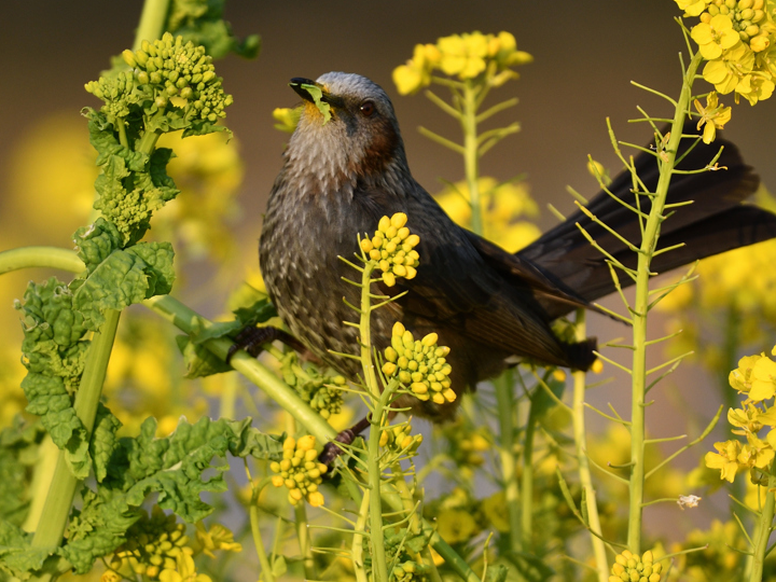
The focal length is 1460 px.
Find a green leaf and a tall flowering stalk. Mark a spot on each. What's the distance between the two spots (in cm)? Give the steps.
Green leaf: pixel (157, 477), depth ≈ 66.4 cm
Tall flowering stalk: pixel (730, 72), depth ≈ 61.6 cm
Difference in the image plane ≈ 30.8 cm
Depth difference = 66.4 - 61.6 = 4.8 cm
Total distance = sqrt(difference in the image plane^2 + depth difference^2) = sqrt(30.8^2 + 4.8^2) = 31.2 cm
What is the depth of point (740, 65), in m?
0.615
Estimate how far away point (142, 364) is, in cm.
90.2
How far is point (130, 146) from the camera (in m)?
0.638
